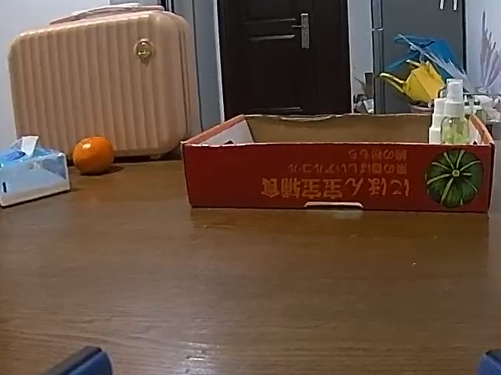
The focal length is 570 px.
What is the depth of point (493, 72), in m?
2.488
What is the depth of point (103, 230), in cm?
57.2
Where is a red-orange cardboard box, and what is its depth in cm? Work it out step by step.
Pixel: (254, 160)
Edge pixels: (183, 158), (492, 164)
Size in pixels = √((492 - 183)² + (164 - 158)²) = 309 px
True size ≈ 32.6 cm
Depth = focal length · true size / size in pixels = 570 · 32.6 / 309 = 60.1 cm
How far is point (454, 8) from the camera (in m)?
3.156
